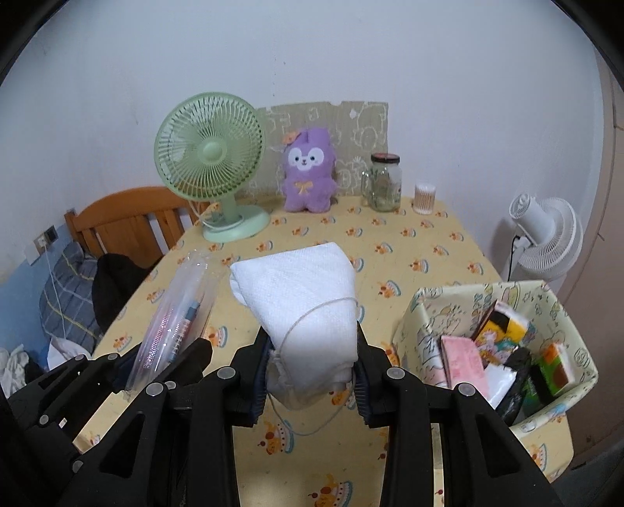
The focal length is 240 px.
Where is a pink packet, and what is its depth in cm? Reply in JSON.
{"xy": [460, 353], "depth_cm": 19.2}
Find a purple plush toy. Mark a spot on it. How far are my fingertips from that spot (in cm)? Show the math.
Where the fingertips would meet: pixel (312, 333), depth ≈ 12.9 cm
Purple plush toy: pixel (311, 187), depth ≈ 56.1 cm
Forward = object depth - fingertip depth = 56.1 - 12.9 = 43.2 cm
Right of the fingertips ≈ 0.1 cm
Down from the fingertips ≈ -23.0 cm
Straight-line distance = √(forward² + right² + down²) = √(43.2² + 0.1² + (-23.0)²) = 48.9 cm
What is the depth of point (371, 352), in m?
0.09
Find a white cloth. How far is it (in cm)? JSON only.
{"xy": [282, 286], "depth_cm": 10.2}
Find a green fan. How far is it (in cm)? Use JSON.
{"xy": [209, 146], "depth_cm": 35.2}
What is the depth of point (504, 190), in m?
0.58
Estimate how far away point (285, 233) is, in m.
0.52
